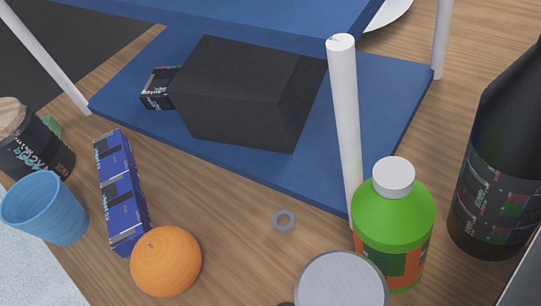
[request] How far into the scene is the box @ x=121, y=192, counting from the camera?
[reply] Around 51.0 cm.
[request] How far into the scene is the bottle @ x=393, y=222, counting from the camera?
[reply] Around 29.9 cm.
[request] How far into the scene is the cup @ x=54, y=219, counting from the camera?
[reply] Around 47.6 cm.
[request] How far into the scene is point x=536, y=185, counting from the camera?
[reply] Around 28.3 cm.
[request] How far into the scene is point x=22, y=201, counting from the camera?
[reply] Around 50.6 cm.
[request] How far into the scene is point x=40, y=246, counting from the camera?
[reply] Around 144.5 cm.
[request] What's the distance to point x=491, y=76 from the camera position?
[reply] Around 54.0 cm.
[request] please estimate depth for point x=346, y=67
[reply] Around 25.7 cm.
